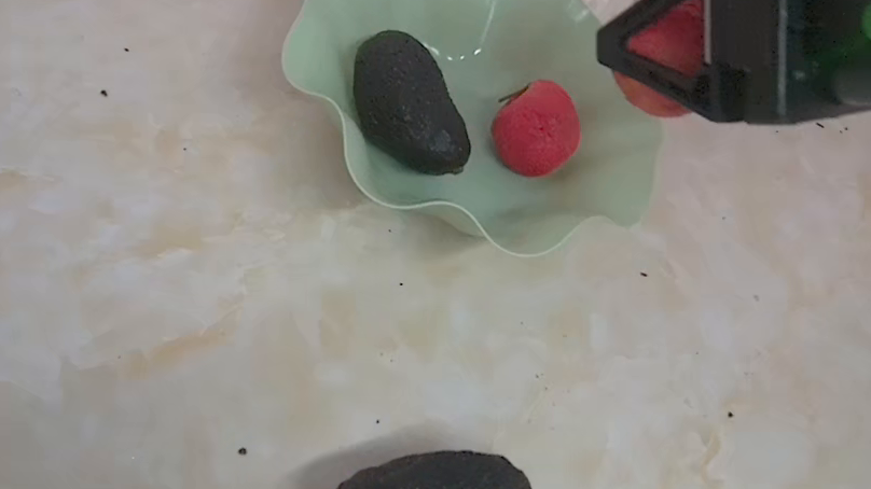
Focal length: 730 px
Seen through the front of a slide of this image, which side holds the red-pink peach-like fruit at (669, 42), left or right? Right
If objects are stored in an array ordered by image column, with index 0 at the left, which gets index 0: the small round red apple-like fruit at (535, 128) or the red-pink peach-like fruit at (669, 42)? The small round red apple-like fruit
